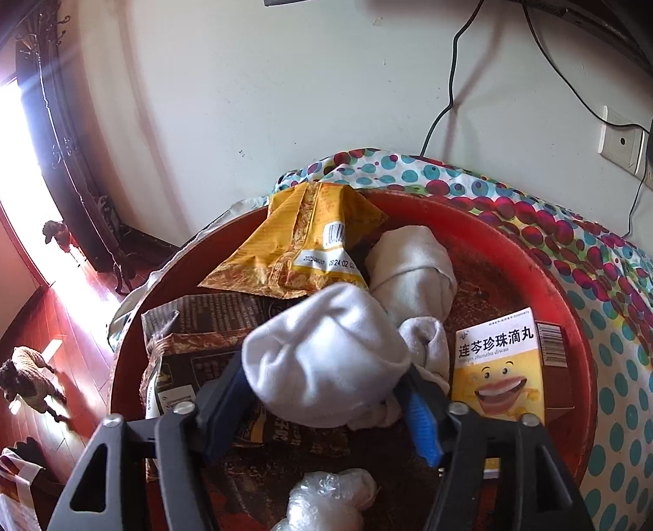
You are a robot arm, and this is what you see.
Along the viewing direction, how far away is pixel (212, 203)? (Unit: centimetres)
81.1 centimetres
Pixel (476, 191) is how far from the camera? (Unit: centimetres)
30.2 centimetres
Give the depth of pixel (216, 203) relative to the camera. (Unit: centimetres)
79.8 centimetres
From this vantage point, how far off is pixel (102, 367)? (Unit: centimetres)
81.0 centimetres
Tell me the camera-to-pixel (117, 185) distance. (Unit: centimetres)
127.7 centimetres
